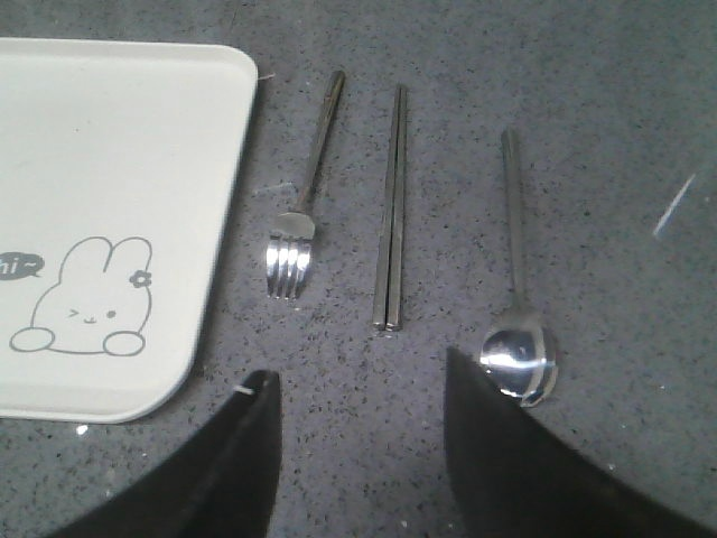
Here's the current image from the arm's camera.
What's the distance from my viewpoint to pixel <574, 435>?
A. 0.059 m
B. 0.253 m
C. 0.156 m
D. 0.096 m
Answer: B. 0.253 m
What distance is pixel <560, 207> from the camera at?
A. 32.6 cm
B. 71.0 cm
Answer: A. 32.6 cm
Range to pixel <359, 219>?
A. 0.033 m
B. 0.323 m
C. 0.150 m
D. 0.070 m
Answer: B. 0.323 m
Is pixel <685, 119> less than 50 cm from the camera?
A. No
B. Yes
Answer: B. Yes
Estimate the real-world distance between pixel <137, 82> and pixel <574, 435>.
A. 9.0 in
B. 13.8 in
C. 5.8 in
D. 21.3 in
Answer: B. 13.8 in
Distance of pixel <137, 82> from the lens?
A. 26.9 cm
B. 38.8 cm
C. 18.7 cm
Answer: B. 38.8 cm
